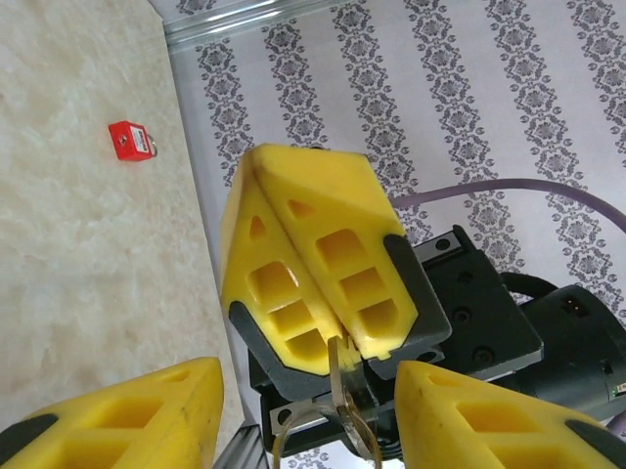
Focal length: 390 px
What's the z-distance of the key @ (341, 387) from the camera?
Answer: roughly 10.1 cm
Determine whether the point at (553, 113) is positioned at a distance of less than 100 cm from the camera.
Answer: yes
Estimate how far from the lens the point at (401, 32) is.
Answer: roughly 70.0 cm
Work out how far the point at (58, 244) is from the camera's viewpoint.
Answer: roughly 28.9 cm
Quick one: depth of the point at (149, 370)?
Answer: roughly 36.9 cm
